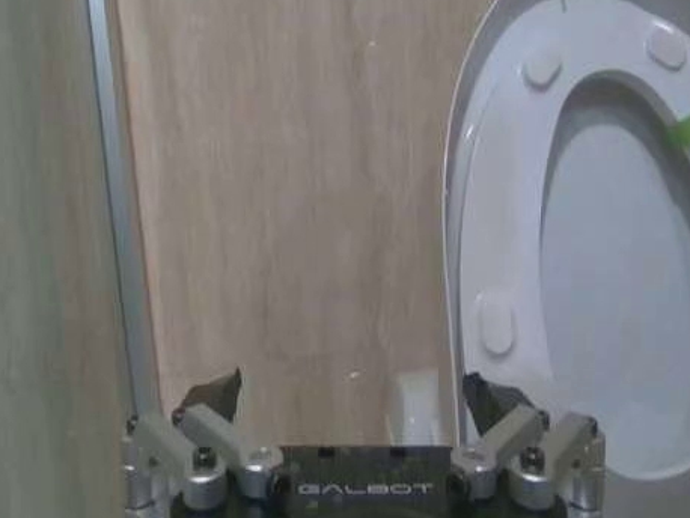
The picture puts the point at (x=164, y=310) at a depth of 783 mm.
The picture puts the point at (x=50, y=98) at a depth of 626 mm.
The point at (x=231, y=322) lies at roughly 787 mm from the camera.
